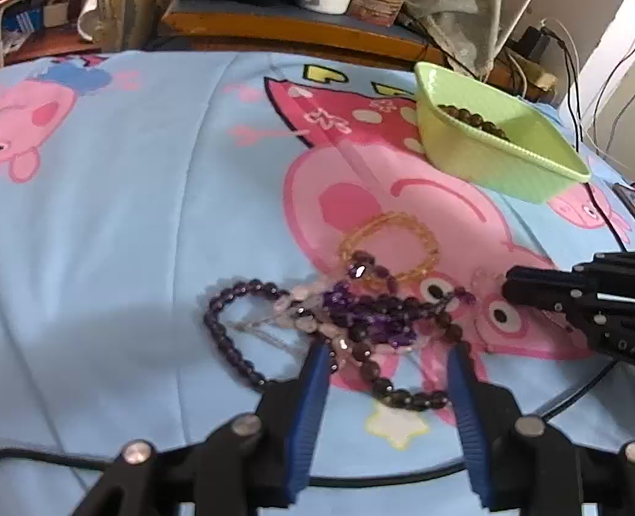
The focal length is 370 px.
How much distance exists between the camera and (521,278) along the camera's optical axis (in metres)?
0.204

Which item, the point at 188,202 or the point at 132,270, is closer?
the point at 132,270

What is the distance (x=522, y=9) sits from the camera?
0.475 metres

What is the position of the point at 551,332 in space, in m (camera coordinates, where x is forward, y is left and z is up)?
(0.200, -0.146, -0.047)

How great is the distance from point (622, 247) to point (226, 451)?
0.414 meters

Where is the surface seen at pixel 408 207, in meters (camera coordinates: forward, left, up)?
(0.248, -0.061, 0.035)

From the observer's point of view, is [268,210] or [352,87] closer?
[268,210]

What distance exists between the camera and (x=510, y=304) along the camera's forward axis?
0.684 feet

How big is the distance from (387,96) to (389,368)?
328 millimetres

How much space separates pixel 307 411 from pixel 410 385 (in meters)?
0.086

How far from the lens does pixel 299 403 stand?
8.8 cm

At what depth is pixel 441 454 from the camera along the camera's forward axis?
0.139 m

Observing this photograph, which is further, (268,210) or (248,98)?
(248,98)

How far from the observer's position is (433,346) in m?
0.177

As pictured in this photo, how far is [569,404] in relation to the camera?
0.163 meters

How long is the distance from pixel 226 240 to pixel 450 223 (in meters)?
0.150

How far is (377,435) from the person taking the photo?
142 millimetres
